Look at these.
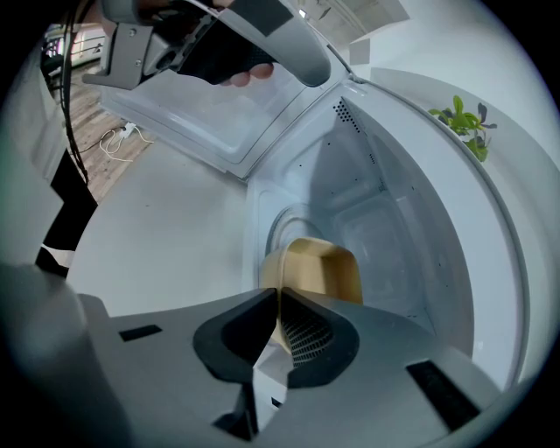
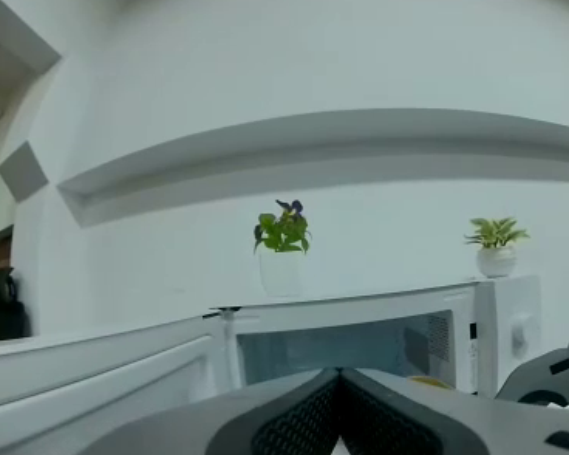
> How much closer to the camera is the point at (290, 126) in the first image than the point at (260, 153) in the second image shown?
65 centimeters
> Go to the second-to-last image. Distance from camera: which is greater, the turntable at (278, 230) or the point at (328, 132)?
the turntable at (278, 230)
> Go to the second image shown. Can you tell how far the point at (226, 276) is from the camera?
about 74 centimeters
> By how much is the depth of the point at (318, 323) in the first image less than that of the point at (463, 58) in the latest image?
50 centimeters
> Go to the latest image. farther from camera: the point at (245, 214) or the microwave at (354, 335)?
the point at (245, 214)
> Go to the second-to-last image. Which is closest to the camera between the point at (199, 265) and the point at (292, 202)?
the point at (199, 265)
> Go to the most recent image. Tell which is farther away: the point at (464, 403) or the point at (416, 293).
the point at (416, 293)
